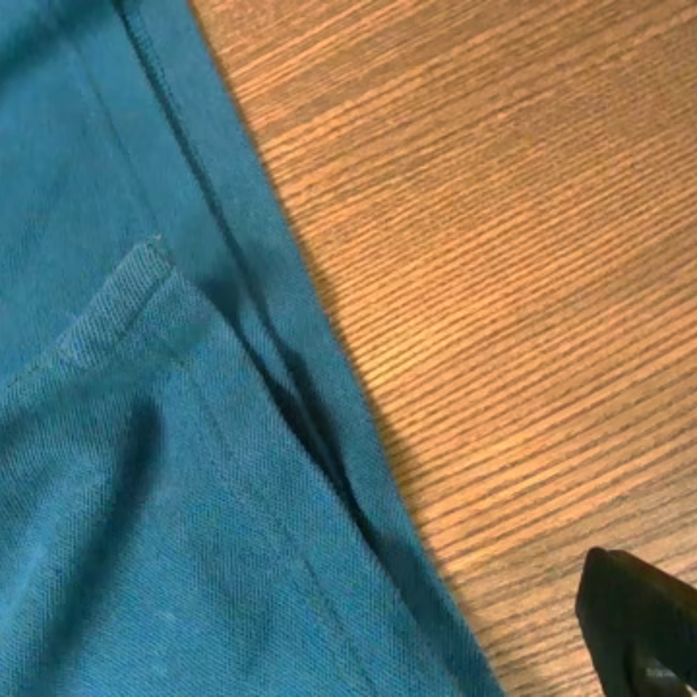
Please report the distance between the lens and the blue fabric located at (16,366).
8 inches.
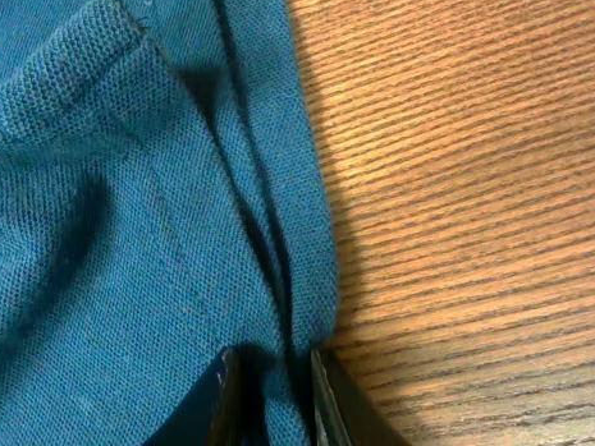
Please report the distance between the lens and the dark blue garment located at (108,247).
4 inches.
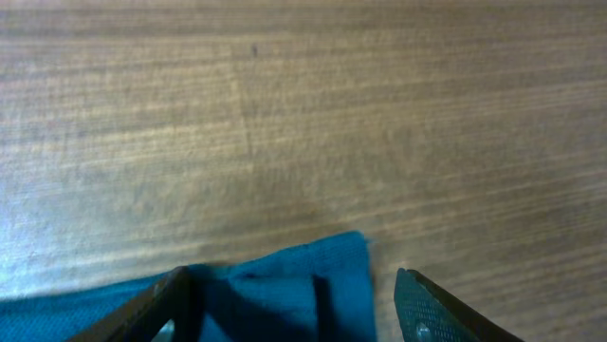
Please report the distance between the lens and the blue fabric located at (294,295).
4 inches.
